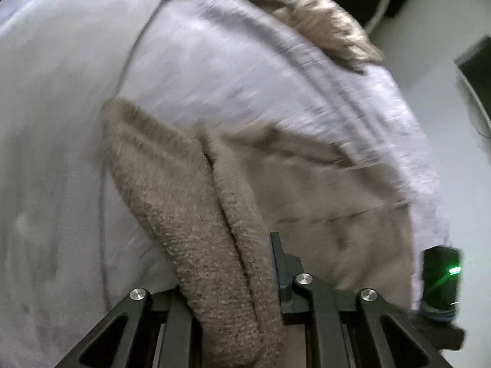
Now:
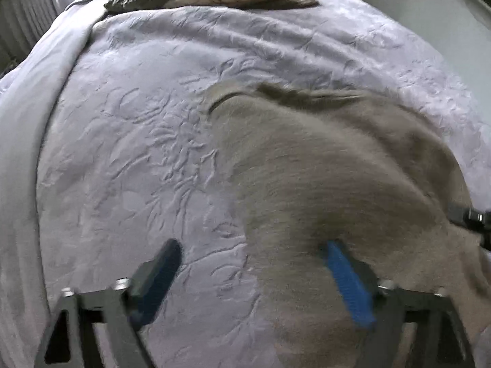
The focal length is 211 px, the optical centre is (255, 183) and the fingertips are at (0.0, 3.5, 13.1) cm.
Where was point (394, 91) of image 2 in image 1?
[395, 169]
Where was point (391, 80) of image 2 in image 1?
[396, 159]
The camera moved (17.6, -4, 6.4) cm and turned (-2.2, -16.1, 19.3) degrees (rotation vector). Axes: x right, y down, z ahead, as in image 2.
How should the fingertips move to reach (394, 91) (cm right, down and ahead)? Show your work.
Same point in image 1: (395, 169)
Lens distortion: too large to triangulate
Estimated depth ≈ 20.5 cm
Right of the camera ≈ 17.6 cm
Down from the camera ≈ -11.6 cm
From the fingertips = (right, down, depth) − fingertips = (17.6, -11.6, 20.5) − (0.0, 3.5, 13.1) = (17.6, -15.1, 7.4) cm
Between the fingers? no
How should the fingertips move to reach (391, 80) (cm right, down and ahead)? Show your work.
Same point in image 1: (396, 159)
Lens distortion: too large to triangulate
Estimated depth ≈ 21.4 cm
Right of the camera ≈ 18.1 cm
Down from the camera ≈ -13.8 cm
From the fingertips = (right, down, depth) − fingertips = (18.1, -13.8, 21.4) − (0.0, 3.5, 13.1) = (18.1, -17.3, 8.3) cm
Between the fingers? no
